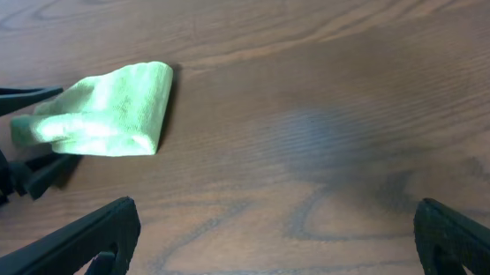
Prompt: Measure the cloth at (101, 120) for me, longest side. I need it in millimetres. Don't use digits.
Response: one hundred sixty-seven millimetres

